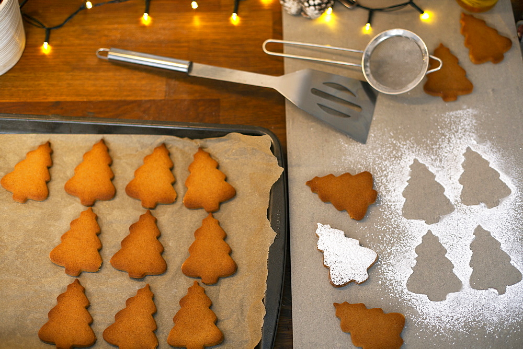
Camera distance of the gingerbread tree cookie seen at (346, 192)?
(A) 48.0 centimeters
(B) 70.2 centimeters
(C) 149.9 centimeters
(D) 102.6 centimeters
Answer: B
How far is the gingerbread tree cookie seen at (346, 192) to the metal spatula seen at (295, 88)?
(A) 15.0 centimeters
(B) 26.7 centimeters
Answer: A
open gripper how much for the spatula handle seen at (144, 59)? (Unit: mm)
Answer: 15 millimeters
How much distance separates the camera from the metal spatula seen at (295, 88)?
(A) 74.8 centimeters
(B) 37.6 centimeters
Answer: A
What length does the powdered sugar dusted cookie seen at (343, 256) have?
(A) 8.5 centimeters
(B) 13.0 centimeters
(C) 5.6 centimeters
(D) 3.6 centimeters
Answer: A
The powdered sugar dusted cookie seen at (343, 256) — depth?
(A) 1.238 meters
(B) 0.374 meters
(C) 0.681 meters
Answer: C
